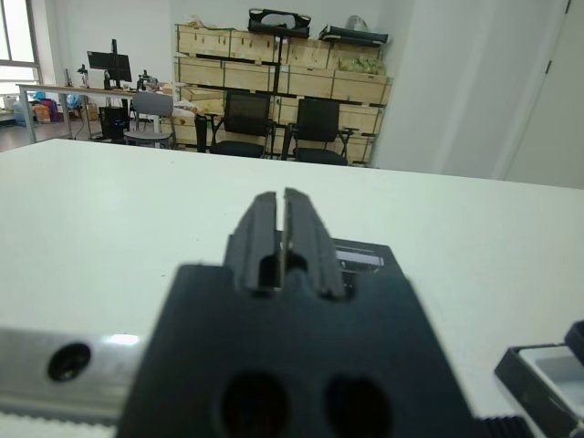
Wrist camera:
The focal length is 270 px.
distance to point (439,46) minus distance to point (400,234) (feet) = 6.0
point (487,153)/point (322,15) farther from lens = point (322,15)
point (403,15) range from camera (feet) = 7.5
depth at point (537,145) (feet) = 6.7
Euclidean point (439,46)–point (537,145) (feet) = 3.6
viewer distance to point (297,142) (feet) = 9.1
